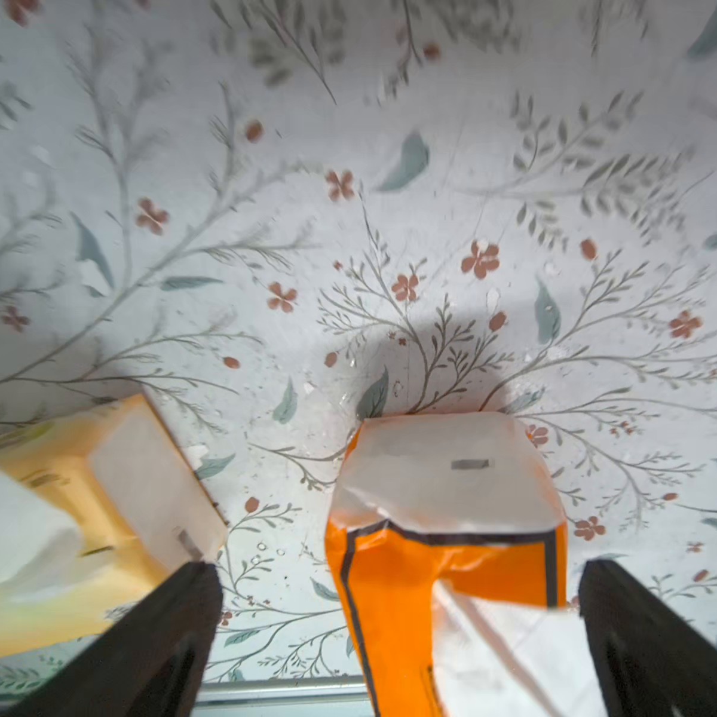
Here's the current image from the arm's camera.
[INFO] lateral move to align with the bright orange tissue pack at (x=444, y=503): Right 0.5 inches.
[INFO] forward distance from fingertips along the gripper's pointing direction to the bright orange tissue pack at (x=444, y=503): 1.9 inches.
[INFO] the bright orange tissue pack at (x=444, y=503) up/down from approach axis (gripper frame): Down 1.0 inches.
